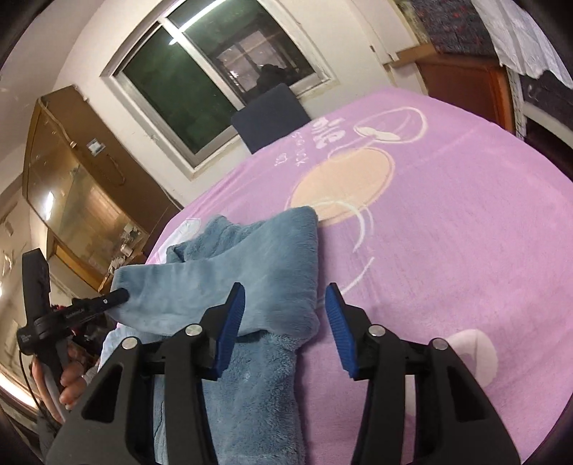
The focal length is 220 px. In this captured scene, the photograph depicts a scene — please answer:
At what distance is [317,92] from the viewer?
3.366 ft

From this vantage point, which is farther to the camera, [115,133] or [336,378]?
[115,133]

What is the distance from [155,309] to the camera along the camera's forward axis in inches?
8.97

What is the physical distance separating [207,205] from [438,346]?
0.554m

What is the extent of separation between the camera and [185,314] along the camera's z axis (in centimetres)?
22.1

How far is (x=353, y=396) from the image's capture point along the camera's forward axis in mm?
107

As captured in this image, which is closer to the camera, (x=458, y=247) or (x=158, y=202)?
(x=458, y=247)

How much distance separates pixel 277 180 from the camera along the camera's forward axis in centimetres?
39.6

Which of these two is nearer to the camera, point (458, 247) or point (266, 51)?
point (458, 247)

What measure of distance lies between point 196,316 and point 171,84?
1.523 m

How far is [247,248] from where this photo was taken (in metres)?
0.237

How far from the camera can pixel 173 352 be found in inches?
2.39

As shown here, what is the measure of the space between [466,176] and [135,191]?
1.553m

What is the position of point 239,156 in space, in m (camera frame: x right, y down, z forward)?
(-0.275, -0.487, 1.306)

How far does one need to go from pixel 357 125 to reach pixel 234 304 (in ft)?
1.305

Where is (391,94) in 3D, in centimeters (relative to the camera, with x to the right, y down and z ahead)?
(25.1, -32.4, 38.9)

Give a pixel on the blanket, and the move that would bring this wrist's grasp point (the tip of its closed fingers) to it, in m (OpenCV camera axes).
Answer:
(447, 233), offset (0.131, -0.037, 0.012)

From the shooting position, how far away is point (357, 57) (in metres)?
0.850

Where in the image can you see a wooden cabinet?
(72,197)
